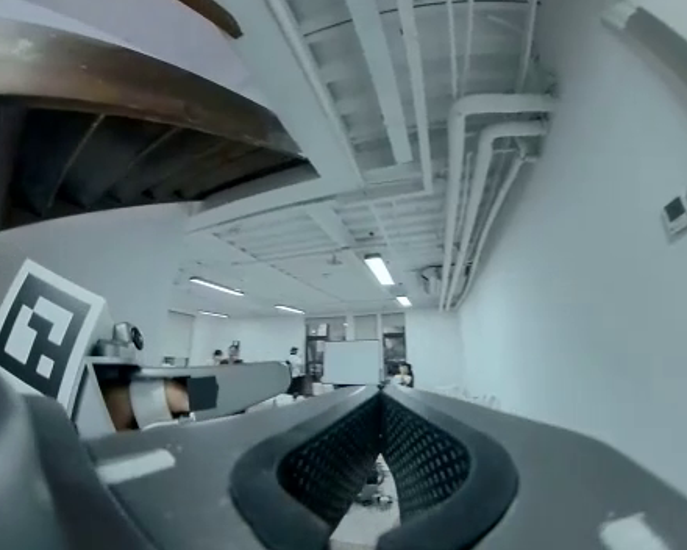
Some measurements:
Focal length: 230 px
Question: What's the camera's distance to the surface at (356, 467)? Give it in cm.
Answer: 8.4 cm

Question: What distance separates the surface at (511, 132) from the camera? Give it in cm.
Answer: 84.2 cm

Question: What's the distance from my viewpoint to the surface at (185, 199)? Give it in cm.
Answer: 173.0 cm

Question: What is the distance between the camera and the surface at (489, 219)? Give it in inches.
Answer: 59.7 in

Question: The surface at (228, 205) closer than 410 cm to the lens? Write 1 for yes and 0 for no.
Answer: 1

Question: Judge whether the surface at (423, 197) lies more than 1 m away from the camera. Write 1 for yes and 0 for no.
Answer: 1

